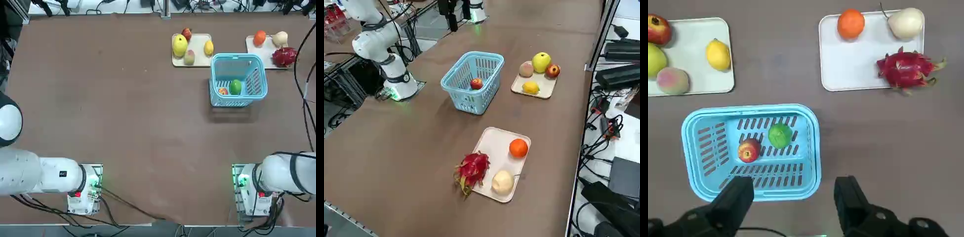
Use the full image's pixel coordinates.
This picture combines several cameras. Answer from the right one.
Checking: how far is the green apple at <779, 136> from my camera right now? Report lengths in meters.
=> It's roughly 0.56 meters from the lens.
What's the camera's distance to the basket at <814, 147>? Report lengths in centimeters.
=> 45 centimeters from the camera.
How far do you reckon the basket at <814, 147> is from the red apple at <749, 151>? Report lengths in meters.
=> 0.23 meters
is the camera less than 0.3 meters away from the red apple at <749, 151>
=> No.
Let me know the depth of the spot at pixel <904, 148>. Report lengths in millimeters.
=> 620 millimeters.
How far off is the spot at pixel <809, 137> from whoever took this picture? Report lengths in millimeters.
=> 545 millimeters from the camera.
